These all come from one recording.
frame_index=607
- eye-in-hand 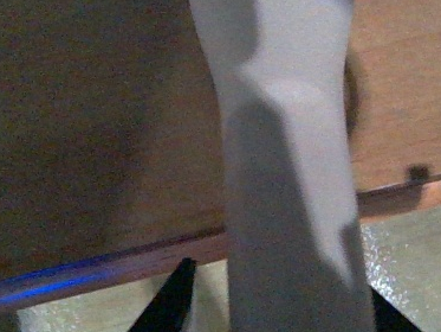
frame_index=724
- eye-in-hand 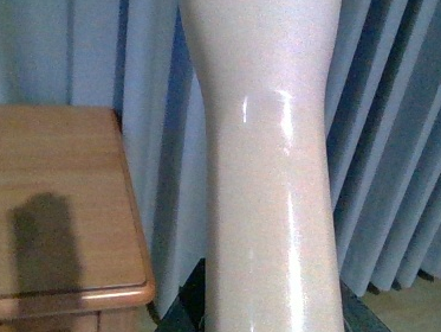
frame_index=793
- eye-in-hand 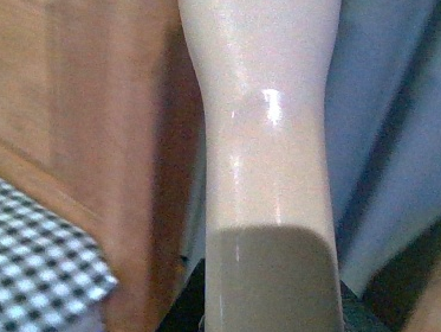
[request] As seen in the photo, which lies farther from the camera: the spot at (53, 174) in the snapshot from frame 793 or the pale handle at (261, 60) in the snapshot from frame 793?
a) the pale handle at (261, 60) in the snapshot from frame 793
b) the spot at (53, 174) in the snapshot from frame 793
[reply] b
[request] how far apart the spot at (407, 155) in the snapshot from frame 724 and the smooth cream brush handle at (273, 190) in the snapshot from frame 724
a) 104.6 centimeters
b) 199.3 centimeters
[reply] a
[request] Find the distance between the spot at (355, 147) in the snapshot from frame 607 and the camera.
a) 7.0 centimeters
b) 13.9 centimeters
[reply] b
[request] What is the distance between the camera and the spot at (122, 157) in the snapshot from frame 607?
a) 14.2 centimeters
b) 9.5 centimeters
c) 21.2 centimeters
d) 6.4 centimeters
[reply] a
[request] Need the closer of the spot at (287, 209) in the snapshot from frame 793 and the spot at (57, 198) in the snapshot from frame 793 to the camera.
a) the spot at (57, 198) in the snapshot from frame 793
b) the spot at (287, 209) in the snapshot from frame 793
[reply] b
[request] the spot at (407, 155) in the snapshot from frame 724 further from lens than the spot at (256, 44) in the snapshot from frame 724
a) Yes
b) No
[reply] a
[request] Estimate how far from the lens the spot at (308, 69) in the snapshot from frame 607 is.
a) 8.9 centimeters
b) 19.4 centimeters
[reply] a
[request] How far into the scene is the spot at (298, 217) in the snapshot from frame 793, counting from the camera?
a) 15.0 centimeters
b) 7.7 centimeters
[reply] b
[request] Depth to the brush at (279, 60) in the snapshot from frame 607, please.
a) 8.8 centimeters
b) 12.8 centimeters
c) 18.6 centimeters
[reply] a
